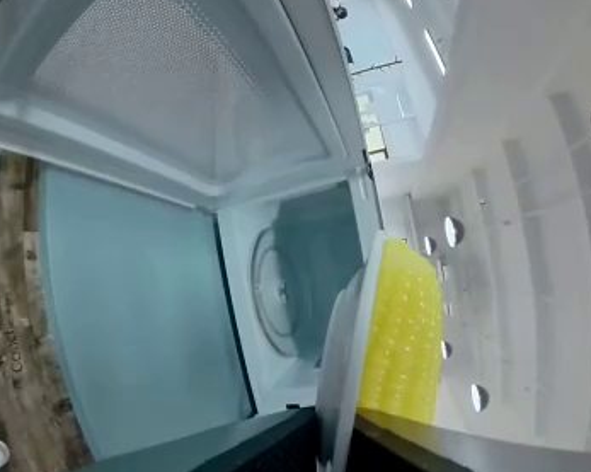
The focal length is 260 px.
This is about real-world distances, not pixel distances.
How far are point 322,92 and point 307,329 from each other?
0.440 m

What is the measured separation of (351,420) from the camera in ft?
0.241

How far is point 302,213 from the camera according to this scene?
562 mm

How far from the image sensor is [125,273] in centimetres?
24.6

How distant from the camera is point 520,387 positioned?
10.831 feet

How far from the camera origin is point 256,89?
0.183 metres

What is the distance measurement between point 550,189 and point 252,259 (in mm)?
4481

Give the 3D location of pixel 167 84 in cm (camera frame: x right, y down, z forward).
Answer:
(-8.7, -10.5, 16.2)

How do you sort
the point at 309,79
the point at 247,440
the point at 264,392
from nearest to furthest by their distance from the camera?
the point at 247,440 < the point at 309,79 < the point at 264,392

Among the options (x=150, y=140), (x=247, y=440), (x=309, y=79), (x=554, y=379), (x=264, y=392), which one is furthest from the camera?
(x=554, y=379)

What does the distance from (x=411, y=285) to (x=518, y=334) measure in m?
5.653

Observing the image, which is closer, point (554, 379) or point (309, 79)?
point (309, 79)

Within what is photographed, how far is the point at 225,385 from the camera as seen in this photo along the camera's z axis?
1.080ft

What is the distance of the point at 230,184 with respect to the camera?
0.330 meters

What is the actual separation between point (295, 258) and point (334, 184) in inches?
9.79

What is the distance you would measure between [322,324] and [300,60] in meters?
0.476

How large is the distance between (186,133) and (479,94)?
12.852ft

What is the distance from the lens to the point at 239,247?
0.386 m

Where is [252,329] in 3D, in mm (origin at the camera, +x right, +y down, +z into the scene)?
(-66, 139, 369)

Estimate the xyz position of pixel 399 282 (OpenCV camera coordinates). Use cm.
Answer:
(4.5, 1.9, 10.6)

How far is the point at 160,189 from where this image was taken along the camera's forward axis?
298 mm

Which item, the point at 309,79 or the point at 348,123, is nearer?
the point at 309,79
